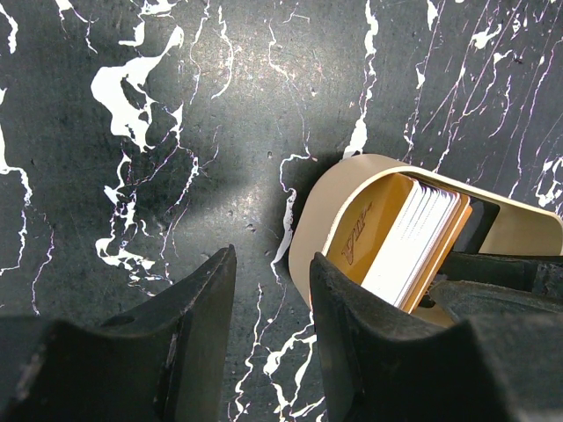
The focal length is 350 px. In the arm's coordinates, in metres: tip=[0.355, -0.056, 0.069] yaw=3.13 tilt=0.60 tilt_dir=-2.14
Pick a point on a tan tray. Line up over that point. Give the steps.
Tan tray: at (524, 229)
Where the gripper would land: (240, 214)
Error right in the image ~ 0.204 m
Error up in the image ~ -0.029 m
Image right, in the arm's axes = (cos(yaw), sin(yaw)) = (cos(3.13), sin(3.13)) = (-1.000, 0.012)
Image up, in the arm's axes = (-sin(yaw), cos(yaw)) = (-0.012, -1.000)
Move = error right * image right + error up * image up = 0.204 * (-1.000, 0.012) + (-0.029) * (-0.012, -1.000) = (-0.204, 0.031) m
Goal = tip + move = (0.355, -0.056) + (-0.204, 0.031) = (0.151, -0.025) m
Distance to move = sqrt((-0.204)**2 + 0.031**2) = 0.206 m
Lined up already (within 0.02 m)? 0.206 >= 0.02, so no
